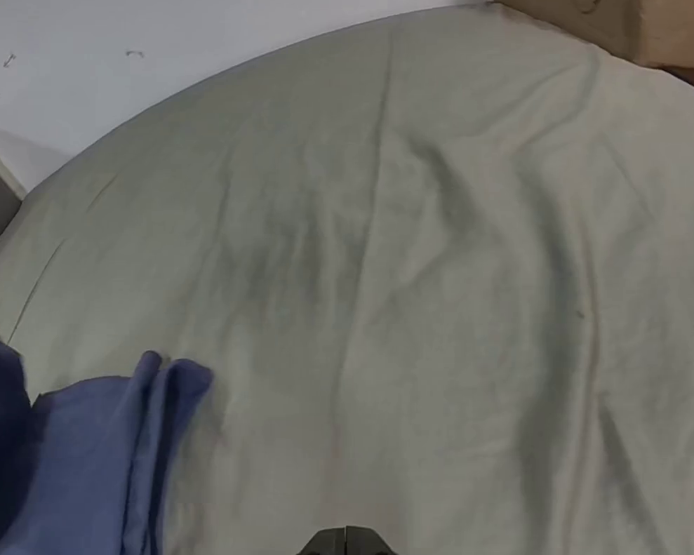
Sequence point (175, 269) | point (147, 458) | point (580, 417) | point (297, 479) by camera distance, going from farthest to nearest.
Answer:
point (175, 269) > point (147, 458) > point (297, 479) > point (580, 417)

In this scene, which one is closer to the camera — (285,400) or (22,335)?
(285,400)

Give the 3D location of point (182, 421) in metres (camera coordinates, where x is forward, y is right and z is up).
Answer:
(0.230, -0.107, -0.089)

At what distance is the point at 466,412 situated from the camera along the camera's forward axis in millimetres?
185

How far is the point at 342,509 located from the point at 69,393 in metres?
0.257

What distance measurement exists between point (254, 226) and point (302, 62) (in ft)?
1.767

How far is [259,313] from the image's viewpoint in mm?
274

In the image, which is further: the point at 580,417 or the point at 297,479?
the point at 297,479

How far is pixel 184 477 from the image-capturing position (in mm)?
203

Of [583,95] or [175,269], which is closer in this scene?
[175,269]

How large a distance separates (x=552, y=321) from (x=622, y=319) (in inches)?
1.74

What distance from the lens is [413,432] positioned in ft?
0.609

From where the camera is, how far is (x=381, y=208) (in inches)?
12.43

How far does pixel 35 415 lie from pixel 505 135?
1.639 feet

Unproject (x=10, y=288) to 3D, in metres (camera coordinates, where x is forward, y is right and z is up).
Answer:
(0.515, -0.556, 0.016)

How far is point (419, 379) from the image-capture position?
0.205 metres

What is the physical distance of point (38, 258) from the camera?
1.755ft

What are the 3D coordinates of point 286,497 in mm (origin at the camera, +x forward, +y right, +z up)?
(180, -31, -111)

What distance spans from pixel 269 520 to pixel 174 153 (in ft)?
1.873

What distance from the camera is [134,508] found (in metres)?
0.186

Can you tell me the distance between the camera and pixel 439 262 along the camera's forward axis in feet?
0.852

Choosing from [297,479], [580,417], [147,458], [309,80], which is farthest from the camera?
[309,80]

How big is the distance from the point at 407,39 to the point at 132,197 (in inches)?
21.63
